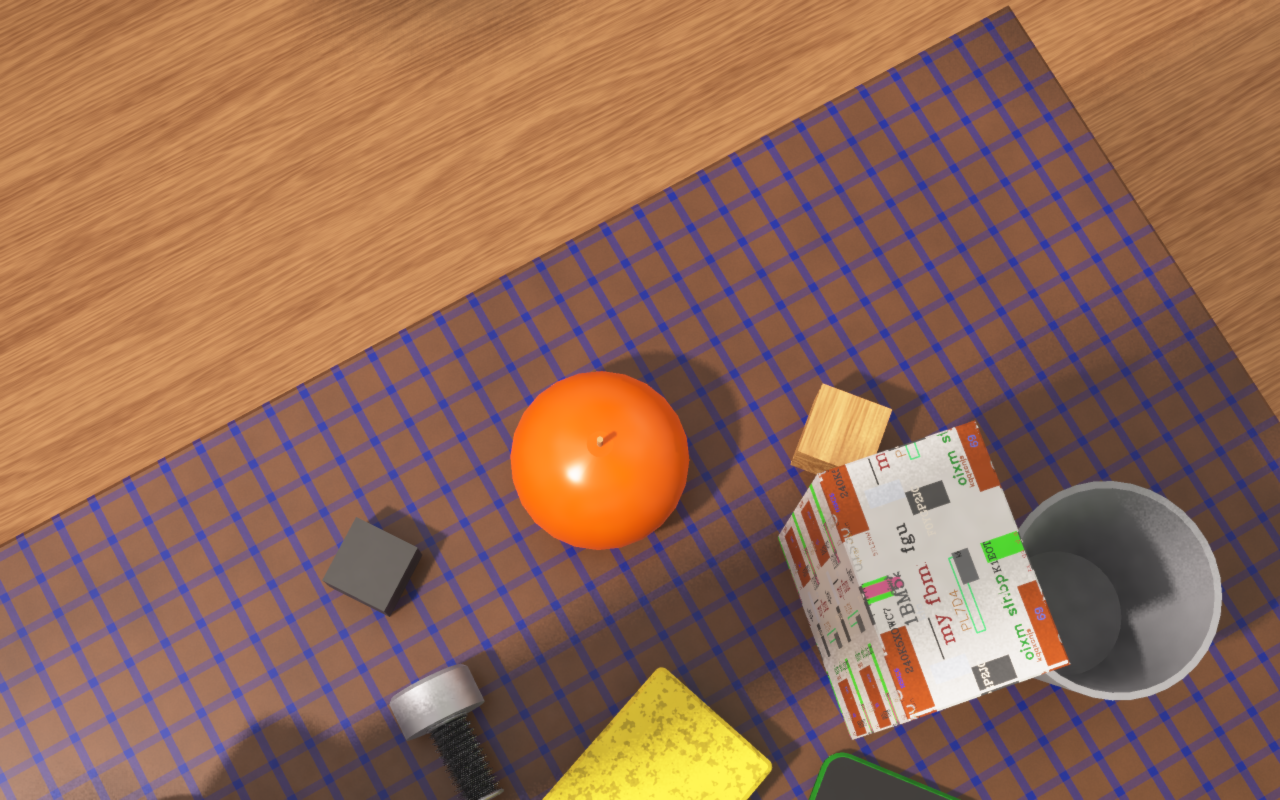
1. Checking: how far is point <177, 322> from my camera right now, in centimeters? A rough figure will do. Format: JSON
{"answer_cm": 186}
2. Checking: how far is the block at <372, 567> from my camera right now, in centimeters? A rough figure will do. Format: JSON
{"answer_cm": 84}
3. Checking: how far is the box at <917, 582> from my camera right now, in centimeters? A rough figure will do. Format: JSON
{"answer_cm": 70}
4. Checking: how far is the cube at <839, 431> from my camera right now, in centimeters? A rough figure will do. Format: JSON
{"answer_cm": 85}
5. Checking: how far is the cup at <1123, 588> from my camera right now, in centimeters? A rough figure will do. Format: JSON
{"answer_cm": 86}
